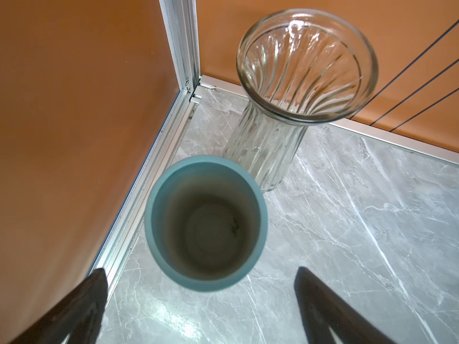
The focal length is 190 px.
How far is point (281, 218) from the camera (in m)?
0.31
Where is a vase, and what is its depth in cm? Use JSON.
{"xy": [309, 68], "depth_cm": 17.2}
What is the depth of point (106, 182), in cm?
31.5
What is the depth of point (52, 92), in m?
0.19
